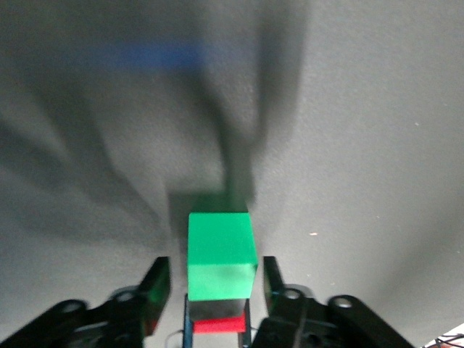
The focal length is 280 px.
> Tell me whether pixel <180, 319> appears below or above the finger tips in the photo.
Pixel <180, 319> appears below the finger tips in the photo.
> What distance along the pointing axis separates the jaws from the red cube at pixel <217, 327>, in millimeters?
I'd say 6 mm.
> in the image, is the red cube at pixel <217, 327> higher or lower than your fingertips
In the image, the red cube at pixel <217, 327> appears lower than the fingertips.
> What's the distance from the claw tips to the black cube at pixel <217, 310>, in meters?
The fingertips are 0.017 m from the black cube at pixel <217, 310>.
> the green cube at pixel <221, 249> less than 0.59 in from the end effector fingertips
No.
